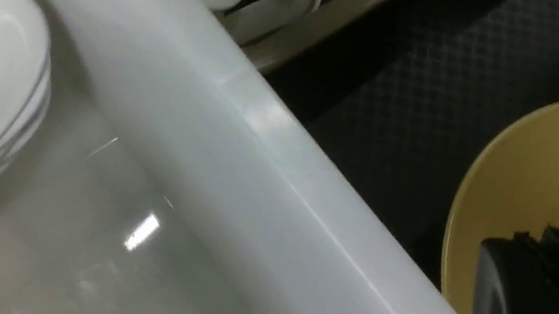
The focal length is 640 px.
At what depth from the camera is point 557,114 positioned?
35.4 cm

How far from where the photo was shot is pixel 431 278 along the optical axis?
382 mm

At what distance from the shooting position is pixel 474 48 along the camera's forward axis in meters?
0.44

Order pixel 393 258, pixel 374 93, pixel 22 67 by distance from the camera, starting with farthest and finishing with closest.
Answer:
pixel 374 93 → pixel 22 67 → pixel 393 258

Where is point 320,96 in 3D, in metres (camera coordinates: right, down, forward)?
(0.027, -0.039, 0.412)

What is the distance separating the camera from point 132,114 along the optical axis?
32.6cm

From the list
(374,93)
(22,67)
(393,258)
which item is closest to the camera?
(393,258)

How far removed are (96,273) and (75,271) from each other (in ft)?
0.04

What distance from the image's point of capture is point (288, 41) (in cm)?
34.2

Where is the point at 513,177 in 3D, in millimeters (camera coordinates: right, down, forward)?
(134, 12, 364)

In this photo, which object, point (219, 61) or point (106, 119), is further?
point (106, 119)

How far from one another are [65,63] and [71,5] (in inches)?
3.18

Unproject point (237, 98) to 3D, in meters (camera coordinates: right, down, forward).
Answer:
(-0.016, -0.023, 0.248)

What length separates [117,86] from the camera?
1.036 ft

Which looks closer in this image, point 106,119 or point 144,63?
point 144,63

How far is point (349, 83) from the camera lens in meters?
0.42

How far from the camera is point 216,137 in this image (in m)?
0.26

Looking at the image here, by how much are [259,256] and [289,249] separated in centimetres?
3.7

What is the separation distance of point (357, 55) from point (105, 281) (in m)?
0.21

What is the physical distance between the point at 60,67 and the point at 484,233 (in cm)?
26.7

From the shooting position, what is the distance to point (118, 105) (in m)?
0.34

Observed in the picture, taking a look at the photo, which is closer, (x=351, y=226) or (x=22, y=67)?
(x=351, y=226)
